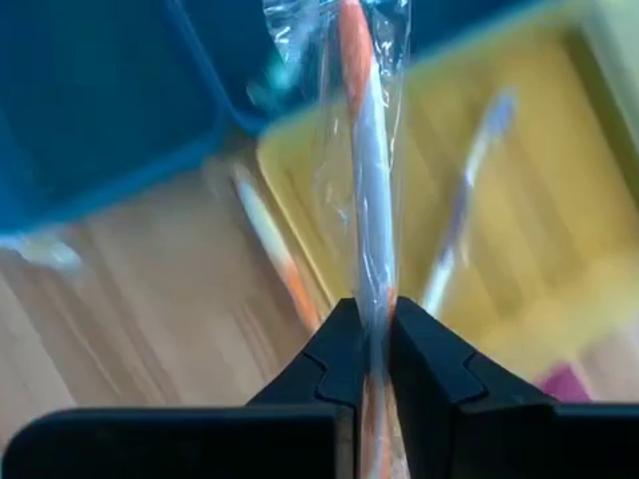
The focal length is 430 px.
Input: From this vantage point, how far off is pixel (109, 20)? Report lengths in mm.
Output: ~259 mm
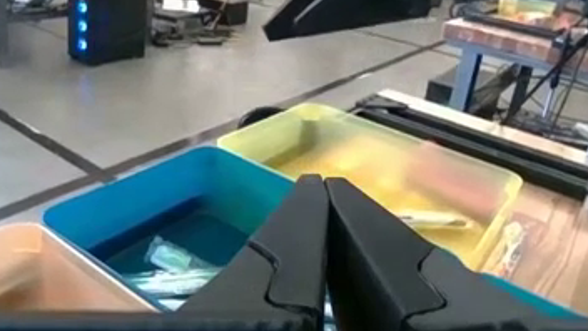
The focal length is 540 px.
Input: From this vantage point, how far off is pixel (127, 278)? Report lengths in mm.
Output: ~427 mm
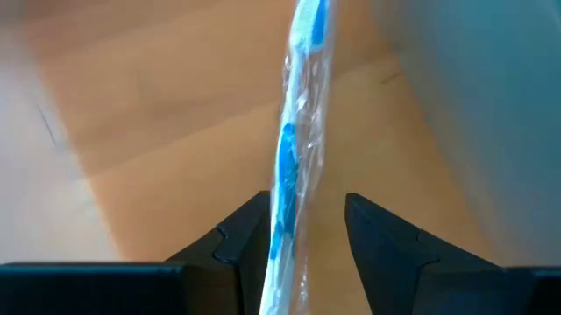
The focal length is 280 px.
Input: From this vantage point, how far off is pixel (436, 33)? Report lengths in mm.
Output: ~156 mm
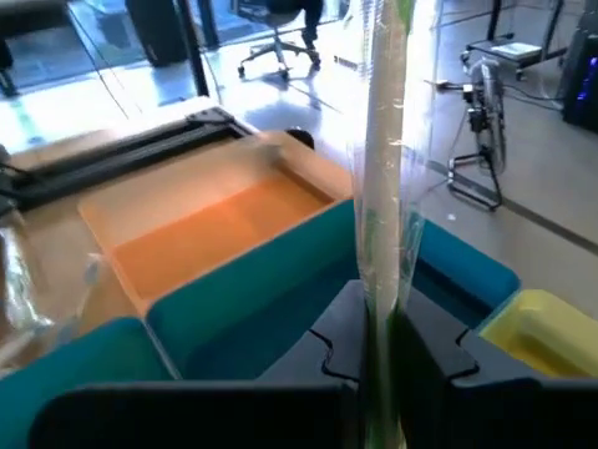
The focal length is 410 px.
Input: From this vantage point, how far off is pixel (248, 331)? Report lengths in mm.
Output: ~369 mm
